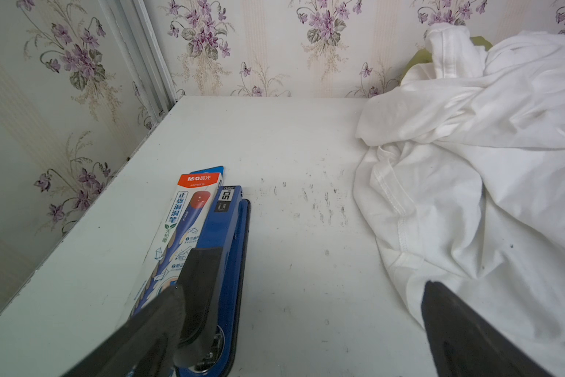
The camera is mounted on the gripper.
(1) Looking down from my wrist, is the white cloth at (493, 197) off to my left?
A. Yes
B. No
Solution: B
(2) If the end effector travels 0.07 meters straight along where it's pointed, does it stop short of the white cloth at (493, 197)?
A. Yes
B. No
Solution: A
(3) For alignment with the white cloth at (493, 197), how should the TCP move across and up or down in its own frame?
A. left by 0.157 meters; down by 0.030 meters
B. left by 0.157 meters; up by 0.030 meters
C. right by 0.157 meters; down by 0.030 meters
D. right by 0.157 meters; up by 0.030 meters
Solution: C
